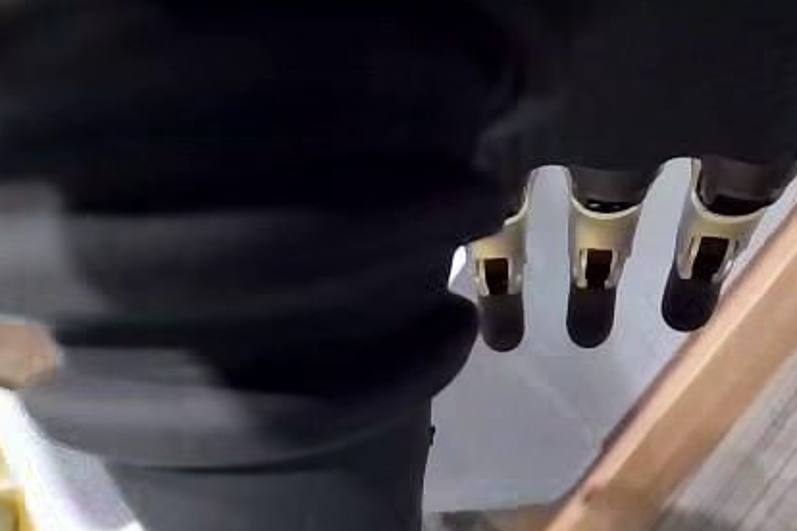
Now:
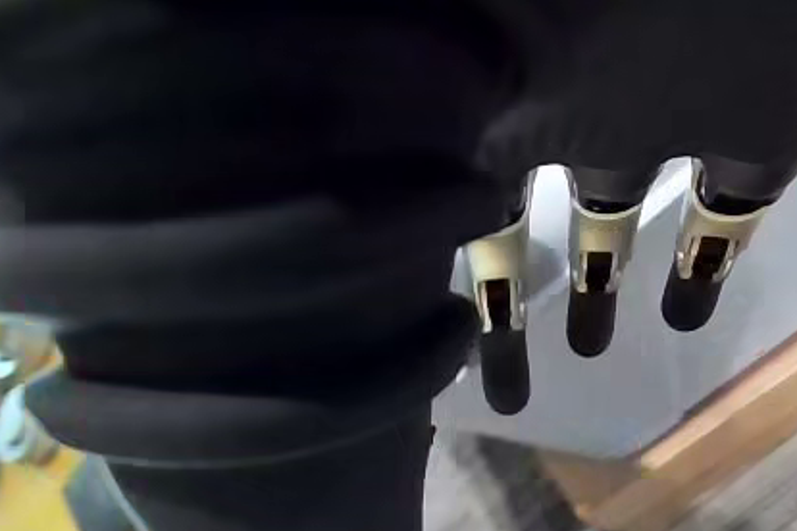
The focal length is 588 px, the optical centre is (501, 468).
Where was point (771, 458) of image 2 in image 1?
[708, 463]
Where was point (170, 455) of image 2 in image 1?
on the gripper
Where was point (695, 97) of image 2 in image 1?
on the gripper
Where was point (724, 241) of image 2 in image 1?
on the gripper
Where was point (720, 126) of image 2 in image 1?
on the gripper
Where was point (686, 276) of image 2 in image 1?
on the gripper
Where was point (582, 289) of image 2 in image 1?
on the gripper
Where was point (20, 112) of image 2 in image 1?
on the gripper
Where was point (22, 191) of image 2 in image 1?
on the gripper
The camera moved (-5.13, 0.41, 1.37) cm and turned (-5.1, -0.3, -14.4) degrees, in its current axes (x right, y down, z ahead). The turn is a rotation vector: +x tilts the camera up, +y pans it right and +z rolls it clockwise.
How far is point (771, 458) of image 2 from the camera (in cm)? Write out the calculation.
Same point in image 1: (708, 463)
Lens distortion: small
With the camera's turn undone = (708, 463) rotated by (5.1, 0.3, 14.4) degrees = (713, 463)
Parallax in x = 713 - 771 = -58 px
Pixels from centre = 713 - 501 = 212 px
Depth = (focal length · move right - pixels from centre · move ahead) / parallax = (588 · (-5.13) - 212 · 1.37) / (-58) = (-3016.44 - 290.44) / (-58) = -3306.88 / (-58) = 57.0 cm
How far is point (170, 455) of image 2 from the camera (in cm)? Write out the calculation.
Same point in image 1: it moves with the camera, so can't triangulate
Depth by eye ≈ 5.1 cm
